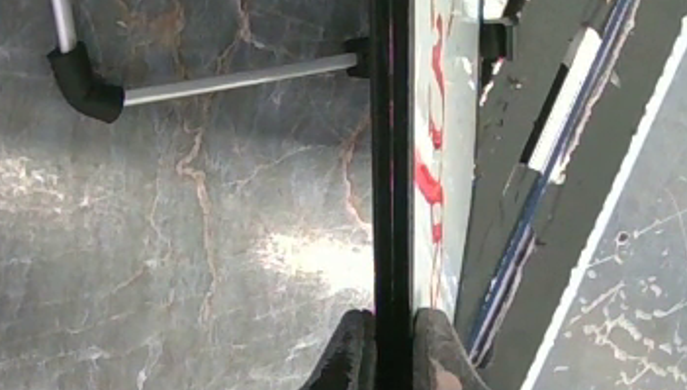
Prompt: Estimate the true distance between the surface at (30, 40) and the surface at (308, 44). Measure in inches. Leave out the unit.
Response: 3.6

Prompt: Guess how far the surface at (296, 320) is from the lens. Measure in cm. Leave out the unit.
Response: 33.4

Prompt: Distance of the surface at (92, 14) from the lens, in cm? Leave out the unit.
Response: 24.9

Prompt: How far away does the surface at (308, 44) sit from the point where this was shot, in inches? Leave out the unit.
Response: 11.6

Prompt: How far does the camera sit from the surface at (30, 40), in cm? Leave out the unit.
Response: 24.2

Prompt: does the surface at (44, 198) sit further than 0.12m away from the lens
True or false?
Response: True.

